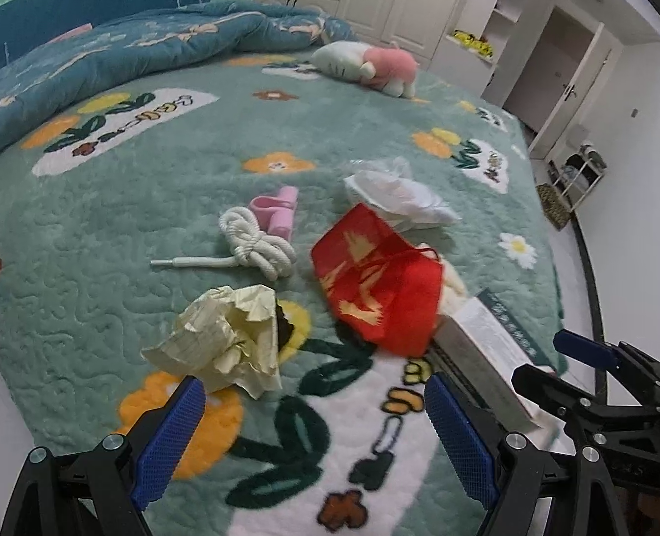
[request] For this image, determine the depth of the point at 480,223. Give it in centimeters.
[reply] Roughly 36.8 centimeters.
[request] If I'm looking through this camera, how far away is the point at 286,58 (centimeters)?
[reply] 78.2 centimeters.
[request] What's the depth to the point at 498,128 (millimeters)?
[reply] The point at 498,128 sits about 799 millimeters away.
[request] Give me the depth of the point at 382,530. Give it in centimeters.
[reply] About 13.6 centimeters.
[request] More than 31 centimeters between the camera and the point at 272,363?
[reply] No
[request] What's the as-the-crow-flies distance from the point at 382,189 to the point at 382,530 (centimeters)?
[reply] approx 27.7 centimeters
